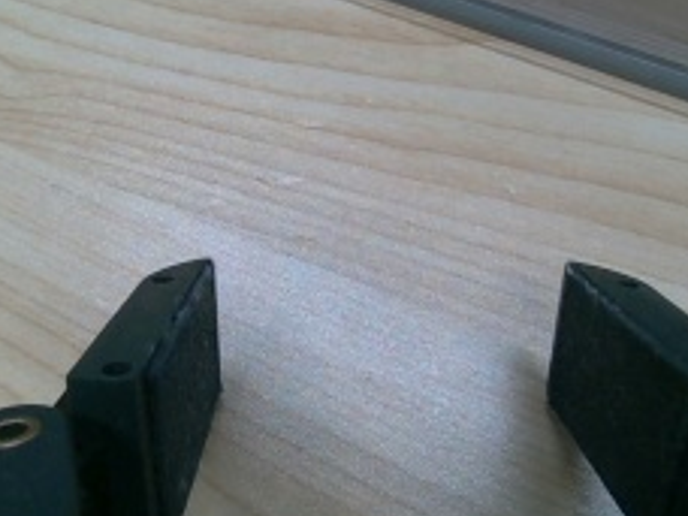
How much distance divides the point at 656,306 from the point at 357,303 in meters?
0.049

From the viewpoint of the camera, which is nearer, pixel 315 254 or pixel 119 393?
pixel 119 393

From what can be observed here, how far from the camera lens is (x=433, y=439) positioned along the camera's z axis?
10.1 cm

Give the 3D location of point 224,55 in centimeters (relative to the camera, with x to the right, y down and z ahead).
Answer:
(-2.6, -4.4, 14.6)

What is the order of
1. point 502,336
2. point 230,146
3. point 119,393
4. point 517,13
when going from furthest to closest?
1. point 517,13
2. point 230,146
3. point 502,336
4. point 119,393

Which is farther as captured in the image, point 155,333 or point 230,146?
point 230,146

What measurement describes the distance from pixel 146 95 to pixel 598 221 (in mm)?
95

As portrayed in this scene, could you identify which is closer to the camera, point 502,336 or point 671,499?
point 671,499

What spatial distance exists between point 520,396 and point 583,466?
0.046 feet

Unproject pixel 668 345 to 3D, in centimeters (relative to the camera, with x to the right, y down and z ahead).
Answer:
(3.5, 1.0, 7.1)

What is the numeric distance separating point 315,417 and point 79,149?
73mm

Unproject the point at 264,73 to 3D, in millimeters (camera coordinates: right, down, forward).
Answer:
(-17, -40, 144)

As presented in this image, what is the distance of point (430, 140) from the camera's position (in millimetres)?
134

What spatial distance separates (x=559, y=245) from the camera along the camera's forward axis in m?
0.121

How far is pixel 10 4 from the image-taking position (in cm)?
15.5

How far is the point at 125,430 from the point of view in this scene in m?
0.063

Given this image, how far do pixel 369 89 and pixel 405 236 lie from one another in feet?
0.126

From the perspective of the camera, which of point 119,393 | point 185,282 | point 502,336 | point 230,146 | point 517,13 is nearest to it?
point 119,393

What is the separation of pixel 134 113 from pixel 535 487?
0.105m

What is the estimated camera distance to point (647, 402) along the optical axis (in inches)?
2.82

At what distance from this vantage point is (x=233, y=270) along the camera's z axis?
11.7 cm

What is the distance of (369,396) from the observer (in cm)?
10.5

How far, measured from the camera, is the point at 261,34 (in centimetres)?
15.1
